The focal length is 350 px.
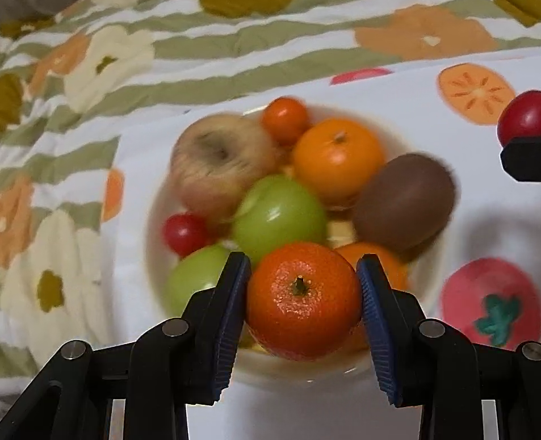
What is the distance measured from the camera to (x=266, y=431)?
185mm

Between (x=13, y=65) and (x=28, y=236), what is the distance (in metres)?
0.61

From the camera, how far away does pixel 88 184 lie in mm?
569

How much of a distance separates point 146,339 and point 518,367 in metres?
0.09

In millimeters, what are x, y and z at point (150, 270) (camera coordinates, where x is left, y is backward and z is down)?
(77, -214, 34)

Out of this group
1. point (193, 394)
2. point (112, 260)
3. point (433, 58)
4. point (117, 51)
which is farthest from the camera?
point (117, 51)

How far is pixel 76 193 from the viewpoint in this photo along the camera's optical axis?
1.857ft

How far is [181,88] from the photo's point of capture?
626 millimetres

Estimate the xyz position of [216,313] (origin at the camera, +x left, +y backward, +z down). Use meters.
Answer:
(0.015, -0.092, 0.025)

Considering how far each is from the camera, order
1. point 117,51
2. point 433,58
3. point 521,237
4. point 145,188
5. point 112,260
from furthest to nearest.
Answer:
point 117,51 > point 433,58 > point 145,188 > point 112,260 > point 521,237

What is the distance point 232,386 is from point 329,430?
0.211 ft

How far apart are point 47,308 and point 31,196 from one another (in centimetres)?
24.4

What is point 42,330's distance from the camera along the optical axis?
0.46 m

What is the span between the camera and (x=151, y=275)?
213 mm

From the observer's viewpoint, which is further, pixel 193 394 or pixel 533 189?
pixel 533 189

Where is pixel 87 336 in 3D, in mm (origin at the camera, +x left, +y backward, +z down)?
(275, -456, 181)

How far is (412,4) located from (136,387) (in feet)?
2.63

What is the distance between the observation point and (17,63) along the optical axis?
0.76m

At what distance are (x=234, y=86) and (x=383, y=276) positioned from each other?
1.903 ft

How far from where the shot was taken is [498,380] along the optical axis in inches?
2.48

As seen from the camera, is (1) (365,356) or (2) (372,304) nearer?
(2) (372,304)

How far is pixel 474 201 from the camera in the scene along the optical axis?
225mm

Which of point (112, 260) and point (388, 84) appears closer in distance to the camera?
point (112, 260)
